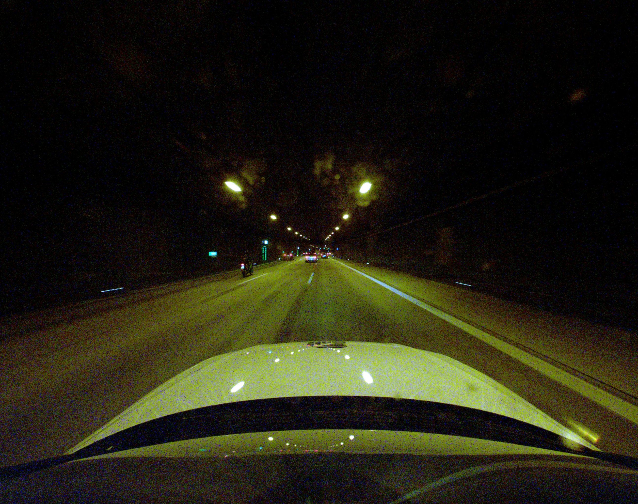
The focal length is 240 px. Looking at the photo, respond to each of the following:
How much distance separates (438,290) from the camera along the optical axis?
370 inches

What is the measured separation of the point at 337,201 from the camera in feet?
62.0

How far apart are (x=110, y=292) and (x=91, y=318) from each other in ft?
14.4

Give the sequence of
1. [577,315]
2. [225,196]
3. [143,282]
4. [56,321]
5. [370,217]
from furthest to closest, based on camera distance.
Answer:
[370,217], [225,196], [143,282], [56,321], [577,315]

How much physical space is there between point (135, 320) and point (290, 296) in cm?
436

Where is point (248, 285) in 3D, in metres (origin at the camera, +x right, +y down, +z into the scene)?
(-3.66, 1.68, 11.73)

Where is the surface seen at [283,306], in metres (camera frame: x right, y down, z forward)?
(-1.16, 1.60, 6.92)

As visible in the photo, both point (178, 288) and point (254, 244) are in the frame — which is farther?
point (254, 244)

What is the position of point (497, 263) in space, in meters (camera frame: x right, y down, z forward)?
(6.65, 0.48, 9.11)

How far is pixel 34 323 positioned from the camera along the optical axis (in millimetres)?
5567

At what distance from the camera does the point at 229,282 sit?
1314 cm

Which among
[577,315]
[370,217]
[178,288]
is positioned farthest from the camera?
[370,217]

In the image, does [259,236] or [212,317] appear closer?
[212,317]

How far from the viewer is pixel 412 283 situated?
37.5 feet

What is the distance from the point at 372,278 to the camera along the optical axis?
546 inches

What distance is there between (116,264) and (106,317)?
6.38 meters

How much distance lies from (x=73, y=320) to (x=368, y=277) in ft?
40.3

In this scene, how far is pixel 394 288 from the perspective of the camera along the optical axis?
10222mm

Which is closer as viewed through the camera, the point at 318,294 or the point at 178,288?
the point at 318,294

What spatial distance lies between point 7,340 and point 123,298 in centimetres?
436

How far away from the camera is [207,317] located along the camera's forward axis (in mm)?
5863

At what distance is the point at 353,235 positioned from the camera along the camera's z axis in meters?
47.6

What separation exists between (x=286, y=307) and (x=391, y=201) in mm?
14443
